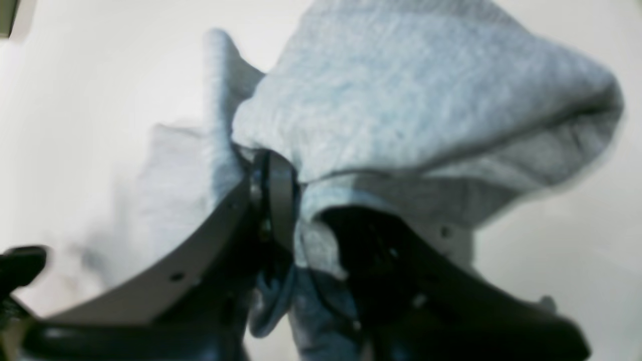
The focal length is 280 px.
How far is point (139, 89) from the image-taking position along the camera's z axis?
0.955 ft

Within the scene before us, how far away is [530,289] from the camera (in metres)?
0.16

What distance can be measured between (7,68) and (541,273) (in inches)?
27.38

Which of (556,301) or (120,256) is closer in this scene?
(556,301)

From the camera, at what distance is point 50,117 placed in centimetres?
36.6

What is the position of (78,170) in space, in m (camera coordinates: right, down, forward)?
(-0.311, -0.013, 0.348)

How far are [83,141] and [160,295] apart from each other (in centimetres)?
40.0

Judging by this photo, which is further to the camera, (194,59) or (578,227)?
(194,59)

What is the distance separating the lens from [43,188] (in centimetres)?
38.7

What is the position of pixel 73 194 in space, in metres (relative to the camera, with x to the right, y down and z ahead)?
(-0.324, 0.017, 0.356)

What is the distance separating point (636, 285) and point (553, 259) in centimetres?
3.8

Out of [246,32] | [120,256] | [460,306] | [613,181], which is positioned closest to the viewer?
[460,306]

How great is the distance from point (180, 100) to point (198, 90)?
0.98 inches

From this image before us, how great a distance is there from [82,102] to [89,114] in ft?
0.07

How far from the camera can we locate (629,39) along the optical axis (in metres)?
0.14

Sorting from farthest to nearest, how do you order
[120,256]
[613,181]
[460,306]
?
[120,256], [613,181], [460,306]

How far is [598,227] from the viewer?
0.15 metres

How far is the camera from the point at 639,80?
138mm

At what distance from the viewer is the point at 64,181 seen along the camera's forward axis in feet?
1.19

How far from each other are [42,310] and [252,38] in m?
0.52

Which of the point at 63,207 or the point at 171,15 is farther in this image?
the point at 63,207

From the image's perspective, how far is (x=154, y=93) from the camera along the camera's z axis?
28.2 centimetres

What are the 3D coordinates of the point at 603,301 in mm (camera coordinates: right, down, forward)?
(157, 67, 150)
